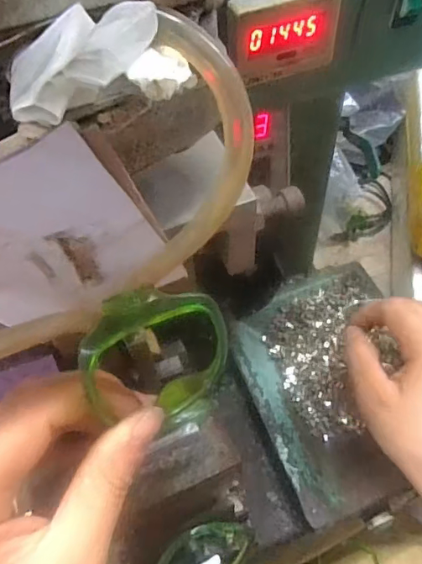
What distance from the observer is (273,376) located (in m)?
0.428

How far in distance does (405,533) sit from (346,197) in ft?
1.177

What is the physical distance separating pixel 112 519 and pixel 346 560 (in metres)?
0.401

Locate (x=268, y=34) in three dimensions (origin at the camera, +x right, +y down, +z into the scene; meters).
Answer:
(0.024, -0.102, 0.202)

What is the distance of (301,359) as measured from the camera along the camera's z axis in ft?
1.420

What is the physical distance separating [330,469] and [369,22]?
30.6 cm

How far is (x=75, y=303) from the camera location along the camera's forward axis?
0.574 ft

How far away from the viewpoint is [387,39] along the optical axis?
0.763 feet

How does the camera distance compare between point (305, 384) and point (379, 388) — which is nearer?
point (379, 388)

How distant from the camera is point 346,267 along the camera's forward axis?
480 millimetres

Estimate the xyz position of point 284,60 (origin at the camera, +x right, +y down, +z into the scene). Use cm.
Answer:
(3.2, -9.5, 21.2)

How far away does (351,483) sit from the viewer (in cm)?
37.9

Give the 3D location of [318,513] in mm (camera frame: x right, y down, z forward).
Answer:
(74, 159, 361)

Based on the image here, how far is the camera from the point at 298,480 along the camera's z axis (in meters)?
0.374

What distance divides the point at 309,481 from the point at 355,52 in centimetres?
28.9

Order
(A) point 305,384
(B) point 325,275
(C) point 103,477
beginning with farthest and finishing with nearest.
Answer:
(B) point 325,275
(A) point 305,384
(C) point 103,477

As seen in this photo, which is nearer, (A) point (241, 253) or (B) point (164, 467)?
(A) point (241, 253)

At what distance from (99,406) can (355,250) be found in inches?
17.61

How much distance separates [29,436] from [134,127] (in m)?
0.103

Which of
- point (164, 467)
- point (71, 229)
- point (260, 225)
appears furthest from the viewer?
point (164, 467)

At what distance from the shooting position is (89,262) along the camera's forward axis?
16.3 centimetres

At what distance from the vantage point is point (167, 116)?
5.74 inches

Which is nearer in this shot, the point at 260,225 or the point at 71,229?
the point at 71,229
